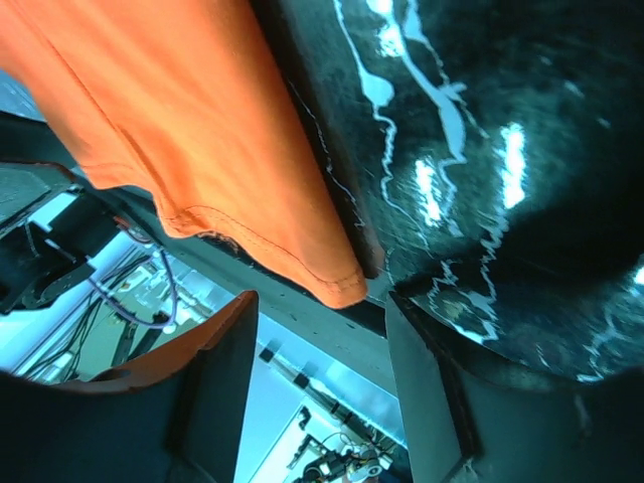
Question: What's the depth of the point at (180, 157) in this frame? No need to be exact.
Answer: 6 inches, roughly.

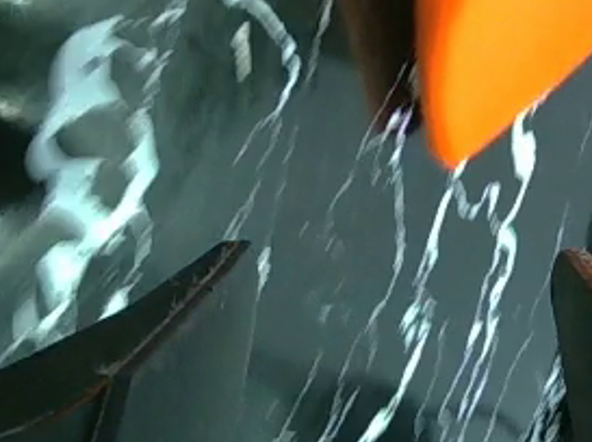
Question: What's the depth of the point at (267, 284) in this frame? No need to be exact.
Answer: 8 inches, roughly.

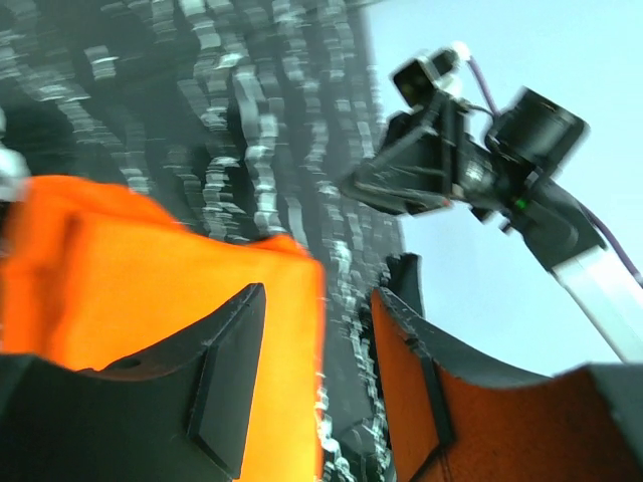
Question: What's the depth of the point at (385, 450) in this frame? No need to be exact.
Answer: 23 inches, roughly.

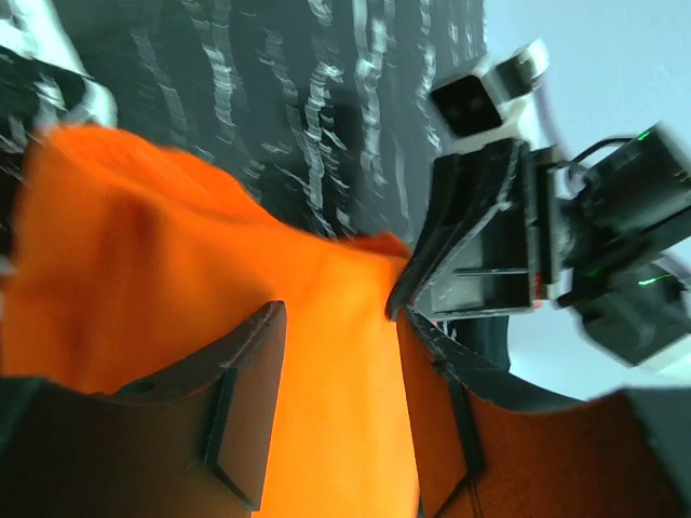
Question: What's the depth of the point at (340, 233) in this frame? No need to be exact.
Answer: 10 inches, roughly.

